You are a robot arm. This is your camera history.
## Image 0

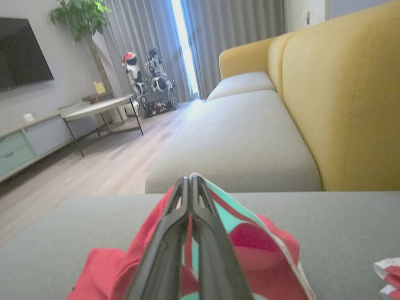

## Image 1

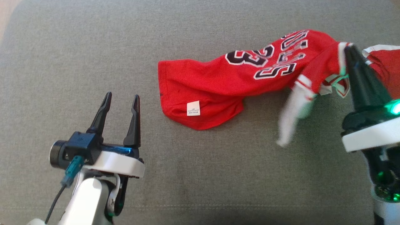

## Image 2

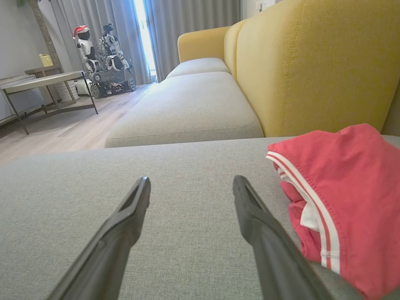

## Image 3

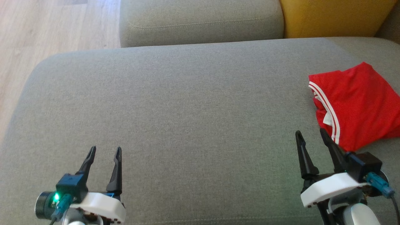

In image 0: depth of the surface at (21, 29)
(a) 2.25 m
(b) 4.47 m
(a) 2.25 m

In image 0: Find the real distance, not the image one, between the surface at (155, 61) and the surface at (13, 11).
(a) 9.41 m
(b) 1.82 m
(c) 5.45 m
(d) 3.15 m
(b) 1.82 m

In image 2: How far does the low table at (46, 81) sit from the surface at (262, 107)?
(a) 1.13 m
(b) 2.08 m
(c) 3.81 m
(b) 2.08 m

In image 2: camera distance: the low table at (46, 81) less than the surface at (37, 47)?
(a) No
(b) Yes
(b) Yes

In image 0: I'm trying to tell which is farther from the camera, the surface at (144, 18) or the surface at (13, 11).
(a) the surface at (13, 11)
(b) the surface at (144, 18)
(b) the surface at (144, 18)

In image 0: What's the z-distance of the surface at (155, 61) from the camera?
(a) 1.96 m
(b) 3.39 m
(b) 3.39 m

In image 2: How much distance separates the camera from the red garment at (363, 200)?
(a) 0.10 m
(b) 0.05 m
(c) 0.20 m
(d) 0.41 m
(c) 0.20 m

